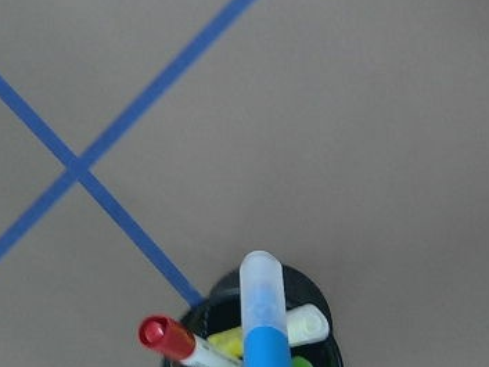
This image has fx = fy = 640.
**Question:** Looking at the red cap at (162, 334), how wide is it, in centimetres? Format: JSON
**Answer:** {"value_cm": 1.5}

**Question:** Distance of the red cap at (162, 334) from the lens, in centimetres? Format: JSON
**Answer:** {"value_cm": 27.8}

